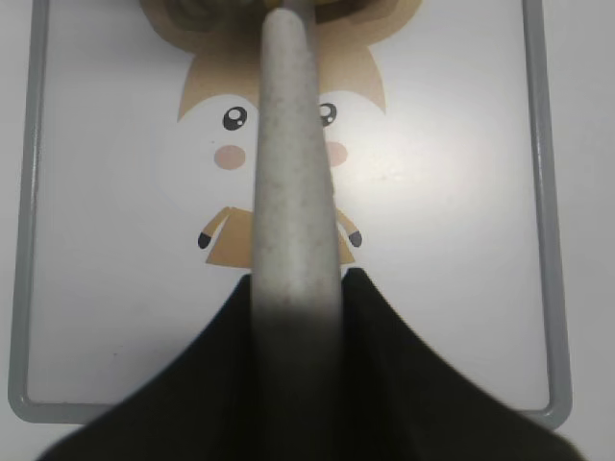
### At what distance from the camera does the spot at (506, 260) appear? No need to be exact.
18 centimeters

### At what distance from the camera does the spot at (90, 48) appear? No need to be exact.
21 centimeters

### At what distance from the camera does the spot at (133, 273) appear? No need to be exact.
20 centimeters

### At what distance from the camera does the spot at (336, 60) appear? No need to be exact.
20 centimeters

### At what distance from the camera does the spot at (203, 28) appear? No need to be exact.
21 centimeters

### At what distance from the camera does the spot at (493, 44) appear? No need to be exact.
19 centimeters

